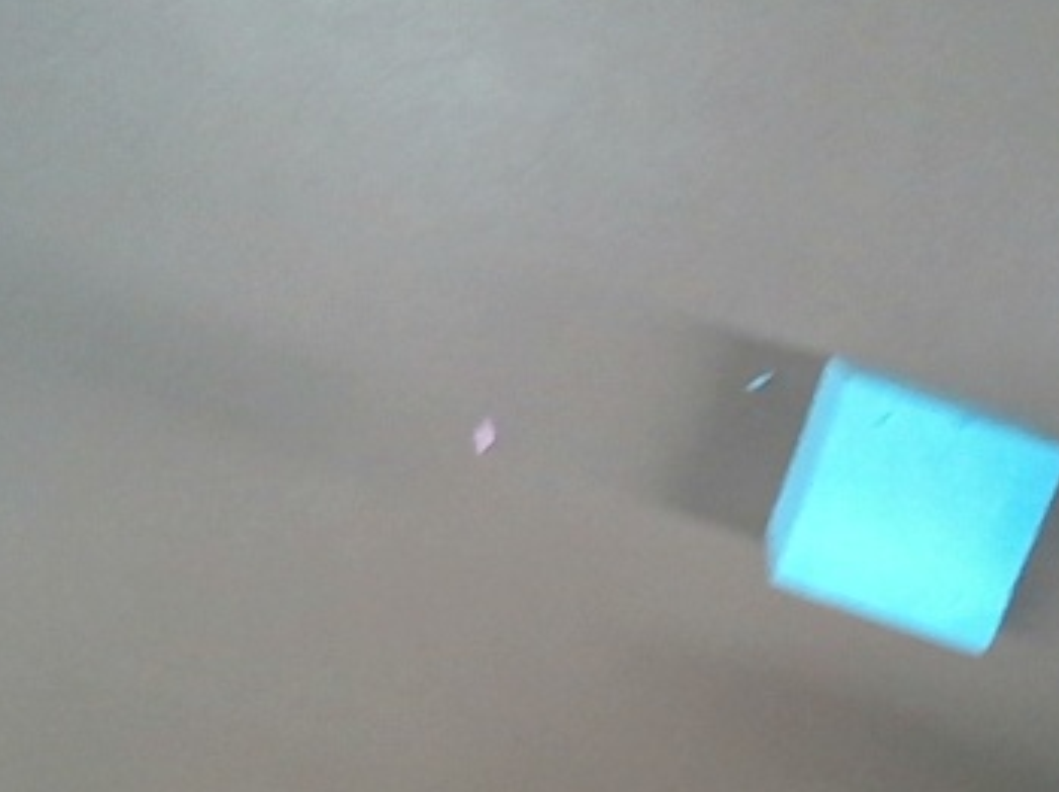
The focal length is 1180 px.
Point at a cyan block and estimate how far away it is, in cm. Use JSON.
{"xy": [911, 505], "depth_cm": 31.1}
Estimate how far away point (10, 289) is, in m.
0.384
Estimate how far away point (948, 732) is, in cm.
38.8
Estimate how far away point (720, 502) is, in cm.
37.7
